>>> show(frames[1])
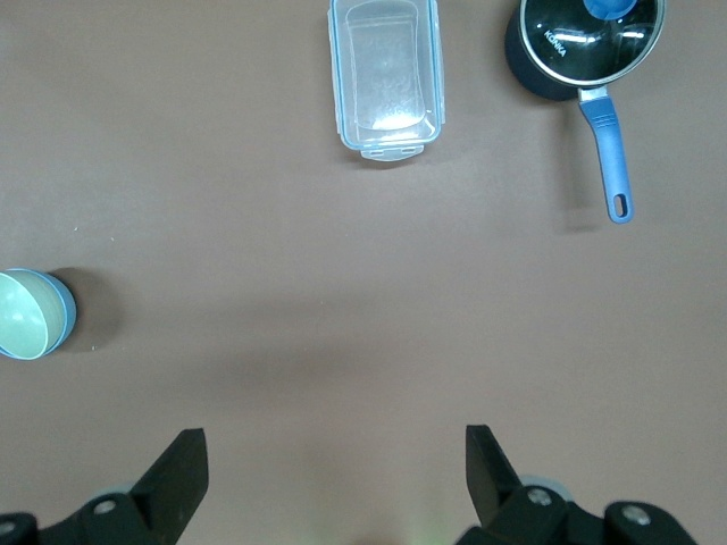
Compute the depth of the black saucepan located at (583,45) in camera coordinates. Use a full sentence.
Looking through the camera, the black saucepan located at (583,45) is about 523 millimeters away.

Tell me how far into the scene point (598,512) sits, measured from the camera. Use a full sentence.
From the lens, point (598,512) is about 682 millimeters away.

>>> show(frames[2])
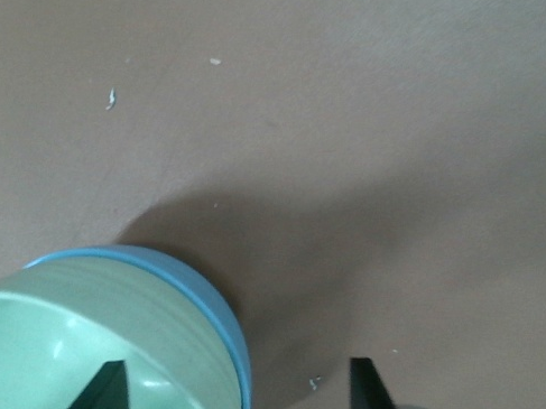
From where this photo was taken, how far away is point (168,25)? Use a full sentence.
Relative to the camera, point (168,25) sits at a depth of 201 millimeters.

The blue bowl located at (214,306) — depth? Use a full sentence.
The z-distance from the camera to the blue bowl located at (214,306) is 178 millimeters.

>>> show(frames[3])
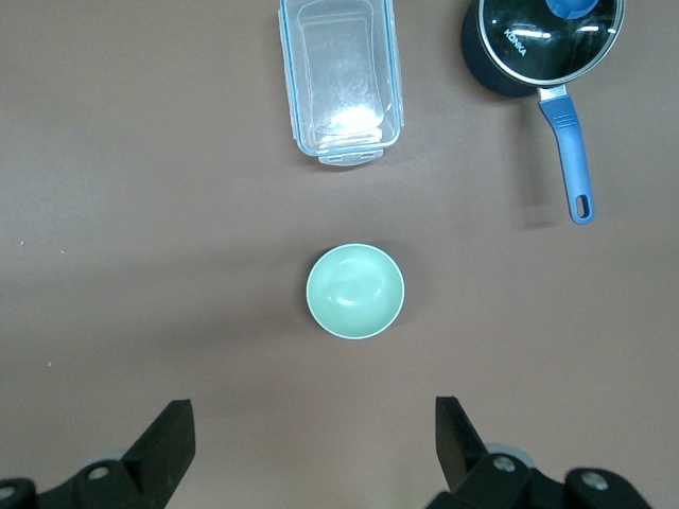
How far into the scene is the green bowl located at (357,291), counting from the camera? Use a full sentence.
The camera is separated from the green bowl located at (357,291) by 606 millimeters.

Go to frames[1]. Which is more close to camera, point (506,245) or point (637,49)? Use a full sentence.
Looking at point (506,245) and point (637,49), the camera sits closer to point (637,49).

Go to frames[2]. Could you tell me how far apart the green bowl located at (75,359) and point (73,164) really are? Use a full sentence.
In the real scene, the green bowl located at (75,359) and point (73,164) are separated by 100 millimeters, point to point.

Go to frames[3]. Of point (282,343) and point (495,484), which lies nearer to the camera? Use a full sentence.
In the depth comparison of point (282,343) and point (495,484), the closer one is point (495,484).

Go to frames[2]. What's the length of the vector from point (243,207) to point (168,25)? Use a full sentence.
The vector from point (243,207) to point (168,25) has a length of 92 millimeters.

